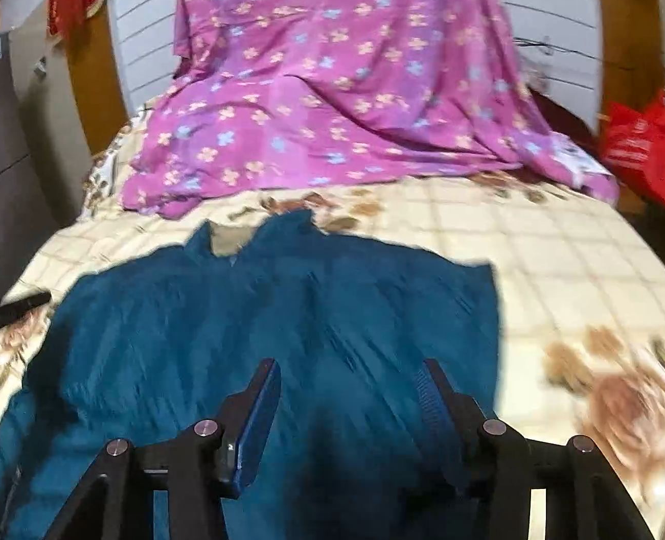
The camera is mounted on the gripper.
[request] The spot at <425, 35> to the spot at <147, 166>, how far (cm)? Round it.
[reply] Straight line: 76 centimetres.
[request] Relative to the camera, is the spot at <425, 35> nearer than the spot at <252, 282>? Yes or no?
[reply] No
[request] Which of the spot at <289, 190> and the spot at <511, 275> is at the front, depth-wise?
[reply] the spot at <511, 275>
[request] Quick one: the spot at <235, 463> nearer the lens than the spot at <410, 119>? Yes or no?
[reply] Yes
